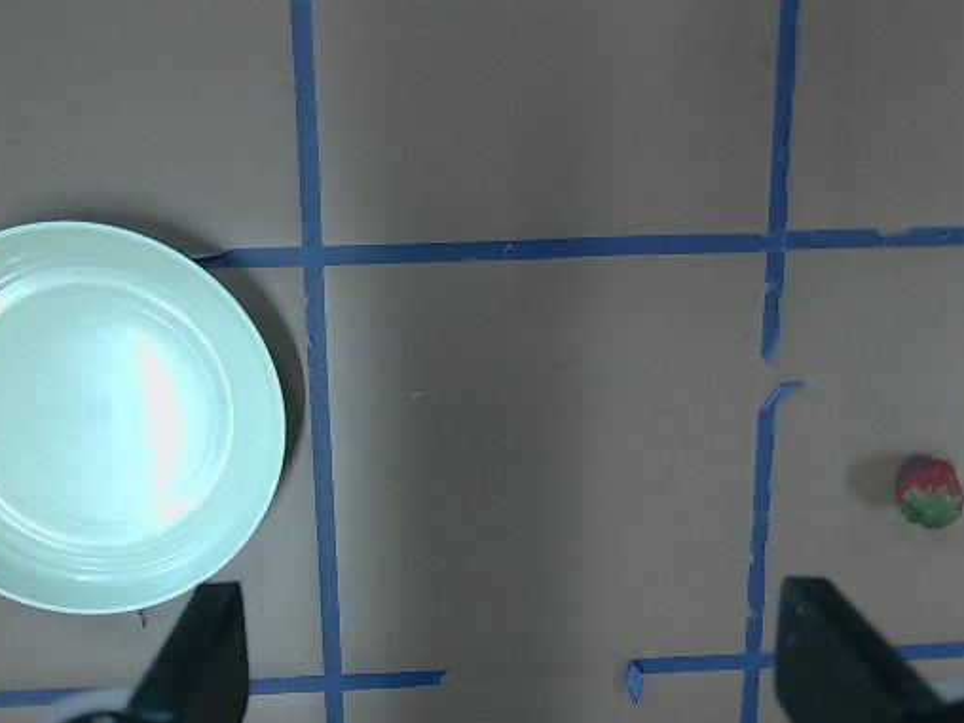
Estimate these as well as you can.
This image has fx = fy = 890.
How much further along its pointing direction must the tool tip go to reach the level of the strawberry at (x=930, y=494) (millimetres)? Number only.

299

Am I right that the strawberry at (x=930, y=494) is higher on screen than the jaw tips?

yes

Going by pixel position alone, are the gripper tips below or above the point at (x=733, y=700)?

above

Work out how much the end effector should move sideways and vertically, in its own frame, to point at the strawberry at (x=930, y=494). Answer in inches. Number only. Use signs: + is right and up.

9.3, -3.1

